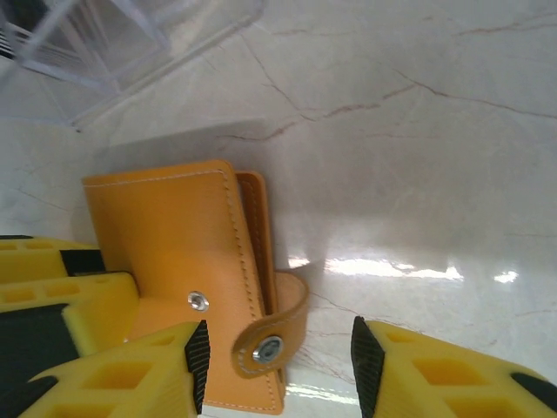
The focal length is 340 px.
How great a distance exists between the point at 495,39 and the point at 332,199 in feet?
0.212

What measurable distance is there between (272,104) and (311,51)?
0.020m

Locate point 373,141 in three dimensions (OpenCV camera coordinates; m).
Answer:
(0.032, -0.022, 0.110)

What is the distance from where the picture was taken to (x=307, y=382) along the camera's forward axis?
0.150 m

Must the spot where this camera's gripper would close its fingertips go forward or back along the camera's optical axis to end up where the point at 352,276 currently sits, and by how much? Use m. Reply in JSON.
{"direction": "forward", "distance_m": 0.034}

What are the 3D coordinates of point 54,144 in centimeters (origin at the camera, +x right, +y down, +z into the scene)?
(-9.9, -2.9, 15.2)

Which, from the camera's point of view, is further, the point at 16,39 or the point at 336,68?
the point at 16,39

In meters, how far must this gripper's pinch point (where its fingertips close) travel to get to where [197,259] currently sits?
0.046

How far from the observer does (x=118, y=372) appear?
7.1 centimetres

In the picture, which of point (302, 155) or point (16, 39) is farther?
point (16, 39)

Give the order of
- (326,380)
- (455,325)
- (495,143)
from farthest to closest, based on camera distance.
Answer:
(326,380)
(455,325)
(495,143)

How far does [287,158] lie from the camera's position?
0.396 feet

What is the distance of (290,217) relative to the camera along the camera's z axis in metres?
0.127

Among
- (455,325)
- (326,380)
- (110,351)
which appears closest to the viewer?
(110,351)

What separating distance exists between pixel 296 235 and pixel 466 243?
0.057 m

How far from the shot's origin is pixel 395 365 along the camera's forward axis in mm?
66

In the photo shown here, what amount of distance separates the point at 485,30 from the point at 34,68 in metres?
0.167

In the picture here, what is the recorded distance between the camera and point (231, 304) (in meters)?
0.125

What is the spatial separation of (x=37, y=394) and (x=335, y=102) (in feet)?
0.340

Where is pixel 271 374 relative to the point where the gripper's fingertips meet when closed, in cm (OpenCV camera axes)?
(-0.2, 2.8, 3.9)

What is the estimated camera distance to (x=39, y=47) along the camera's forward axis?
0.138m

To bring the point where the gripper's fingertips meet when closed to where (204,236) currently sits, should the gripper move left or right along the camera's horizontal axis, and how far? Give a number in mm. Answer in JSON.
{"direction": "left", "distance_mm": 26}

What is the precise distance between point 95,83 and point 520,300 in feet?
0.571

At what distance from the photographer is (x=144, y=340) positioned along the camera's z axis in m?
0.078

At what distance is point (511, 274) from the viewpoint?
0.109 meters

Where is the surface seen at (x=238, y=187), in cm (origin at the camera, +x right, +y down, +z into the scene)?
(-1.3, -0.8, 12.3)

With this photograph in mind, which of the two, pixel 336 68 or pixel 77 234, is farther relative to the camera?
pixel 77 234
